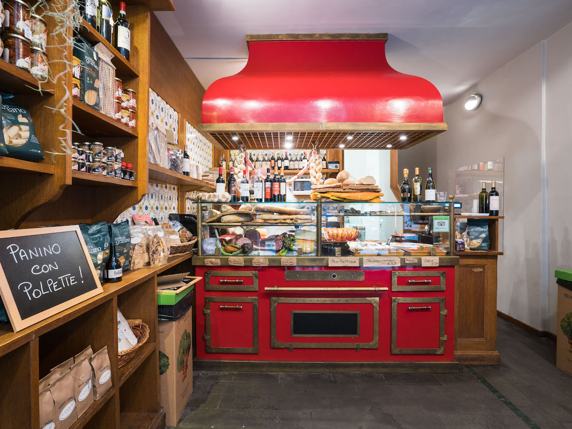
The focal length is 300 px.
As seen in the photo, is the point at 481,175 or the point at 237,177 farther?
the point at 481,175

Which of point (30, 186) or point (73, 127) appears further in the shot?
point (73, 127)

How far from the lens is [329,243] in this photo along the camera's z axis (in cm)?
281

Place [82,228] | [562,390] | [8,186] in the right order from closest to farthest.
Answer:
[8,186], [82,228], [562,390]

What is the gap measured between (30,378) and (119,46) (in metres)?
1.72

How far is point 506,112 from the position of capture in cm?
427

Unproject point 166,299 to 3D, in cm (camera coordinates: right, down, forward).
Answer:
(-80, 57, 202)

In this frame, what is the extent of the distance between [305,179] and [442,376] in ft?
12.0

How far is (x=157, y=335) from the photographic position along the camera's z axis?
1994 mm

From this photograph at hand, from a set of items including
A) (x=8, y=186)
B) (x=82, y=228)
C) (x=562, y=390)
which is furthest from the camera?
(x=562, y=390)

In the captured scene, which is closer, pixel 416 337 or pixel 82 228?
pixel 82 228

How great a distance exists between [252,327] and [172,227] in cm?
117

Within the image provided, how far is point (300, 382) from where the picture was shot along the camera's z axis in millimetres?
2618

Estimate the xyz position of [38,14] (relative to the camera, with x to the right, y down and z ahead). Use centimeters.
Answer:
(-102, -82, 123)

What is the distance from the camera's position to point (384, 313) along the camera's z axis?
2.80 metres

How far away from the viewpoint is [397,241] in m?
3.03

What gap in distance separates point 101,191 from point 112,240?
1.46ft

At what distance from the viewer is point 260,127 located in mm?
2925

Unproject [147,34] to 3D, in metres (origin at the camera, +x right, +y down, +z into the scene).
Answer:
(-0.90, -1.17, 1.96)

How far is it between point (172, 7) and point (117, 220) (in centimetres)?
154

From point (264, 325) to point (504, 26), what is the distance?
12.8 feet

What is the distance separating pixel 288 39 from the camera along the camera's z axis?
3182mm

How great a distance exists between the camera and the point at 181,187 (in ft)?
11.9
